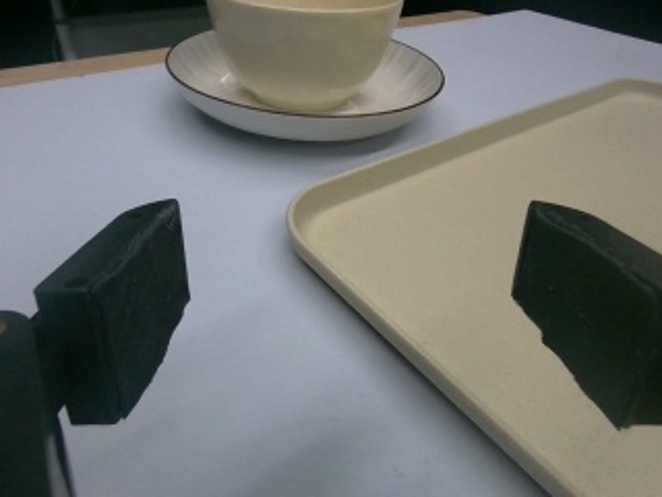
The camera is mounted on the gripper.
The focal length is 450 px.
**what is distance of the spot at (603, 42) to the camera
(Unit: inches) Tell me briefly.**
The camera sees the spot at (603, 42) at a depth of 21.1in.

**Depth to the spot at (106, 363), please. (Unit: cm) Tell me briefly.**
The spot at (106, 363) sits 6.6cm from the camera.

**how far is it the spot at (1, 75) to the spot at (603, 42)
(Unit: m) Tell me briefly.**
A straight line from the spot at (1, 75) to the spot at (603, 42) would be 0.631m long.

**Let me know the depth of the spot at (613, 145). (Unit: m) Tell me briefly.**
Seen from the camera, the spot at (613, 145) lies at a depth of 0.304m.

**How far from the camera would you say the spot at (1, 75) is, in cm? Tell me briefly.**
From where the picture was taken, the spot at (1, 75) is about 37.1cm away.

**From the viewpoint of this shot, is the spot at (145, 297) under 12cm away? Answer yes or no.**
yes

